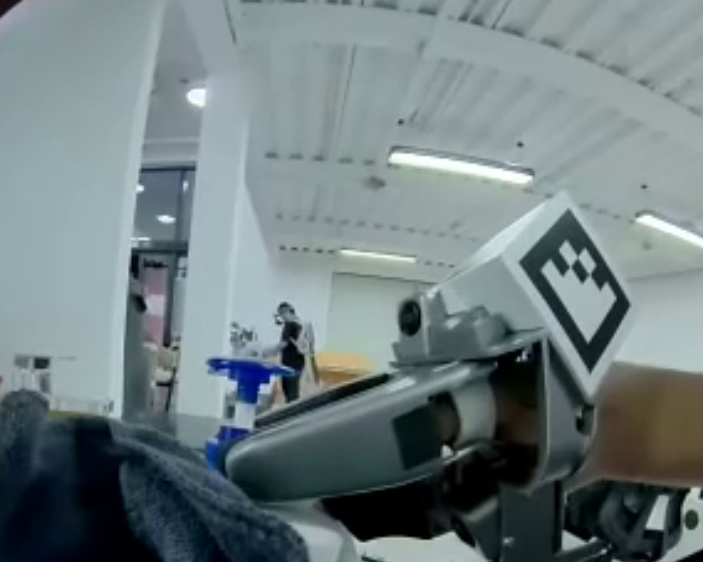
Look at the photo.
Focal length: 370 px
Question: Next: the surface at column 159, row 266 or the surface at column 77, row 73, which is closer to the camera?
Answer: the surface at column 77, row 73

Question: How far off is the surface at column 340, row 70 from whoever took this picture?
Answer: 2.53m

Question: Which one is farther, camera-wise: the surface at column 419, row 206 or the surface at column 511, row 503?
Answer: the surface at column 419, row 206

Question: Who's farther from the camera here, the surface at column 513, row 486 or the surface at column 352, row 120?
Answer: the surface at column 352, row 120

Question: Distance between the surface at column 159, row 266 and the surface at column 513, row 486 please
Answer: 6.82m

